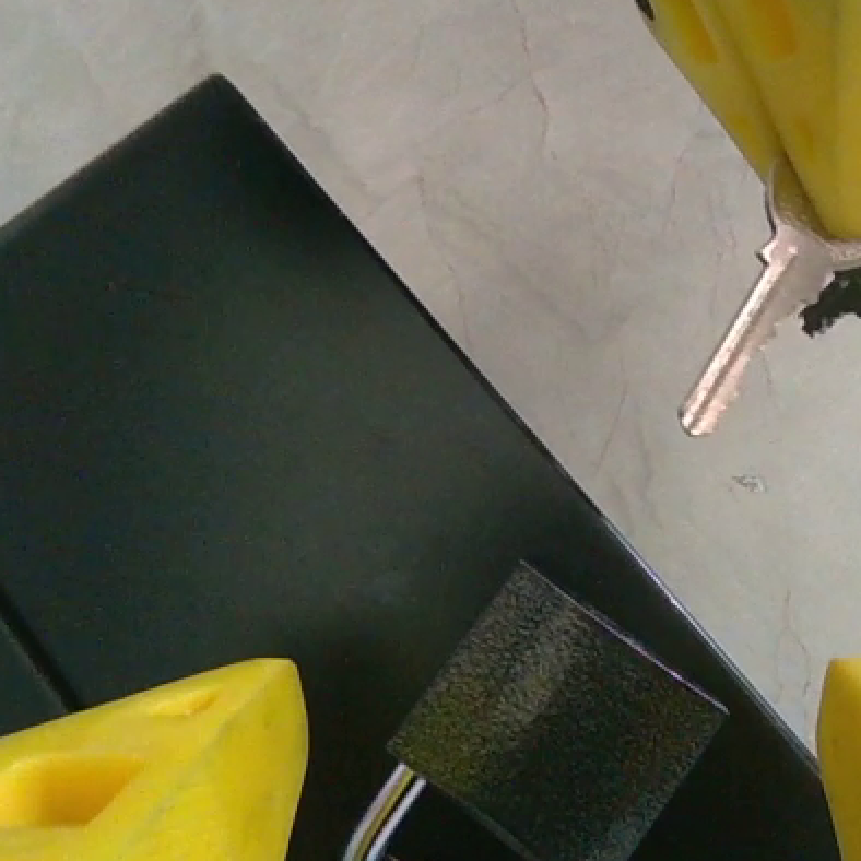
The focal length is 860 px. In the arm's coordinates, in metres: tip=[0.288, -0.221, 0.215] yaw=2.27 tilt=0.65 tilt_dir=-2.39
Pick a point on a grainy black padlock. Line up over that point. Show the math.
Grainy black padlock: at (564, 755)
Where the gripper would land: (565, 689)
Gap right in the picture ≈ 0.000 m
Gap up in the picture ≈ -0.008 m
Picture right, in the arm's axes = (cos(yaw), sin(yaw)) = (cos(2.27), sin(2.27)) = (-0.644, 0.765)
Picture up, in the arm's axes = (-sin(yaw), cos(yaw)) = (-0.765, -0.644)
Move = gap right × picture right + gap up × picture up = 0.000 × (-0.644, 0.765) + (-0.008) × (-0.765, -0.644) = (0.006, 0.005) m
New position = tip + move = (0.288, -0.221) + (0.006, 0.005) = (0.294, -0.216) m
Length of the move = √(0.006² + 0.005²) = 0.008 m
Already lined up (within 0.02 m)? 0.008 < 0.02, so yes
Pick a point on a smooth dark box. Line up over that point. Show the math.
Smooth dark box: at (178, 422)
Where the gripper would land: (565, 689)
Gap right in the picture ≈ -0.055 m
Gap up in the picture ≈ 0.034 m
Picture right, in the arm's axes = (cos(yaw), sin(yaw)) = (cos(2.27), sin(2.27)) = (-0.644, 0.765)
Picture up, in the arm's axes = (-sin(yaw), cos(yaw)) = (-0.765, -0.644)
Move = gap right × picture right + gap up × picture up = -0.055 × (-0.644, 0.765) + 0.034 × (-0.765, -0.644) = (0.009, -0.064) m
New position = tip + move = (0.288, -0.221) + (0.009, -0.064) = (0.297, -0.285) m
Length of the move = √(0.009² + (-0.064)²) = 0.065 m
Already lined up (within 0.02 m)? 0.065 ≥ 0.02, so no
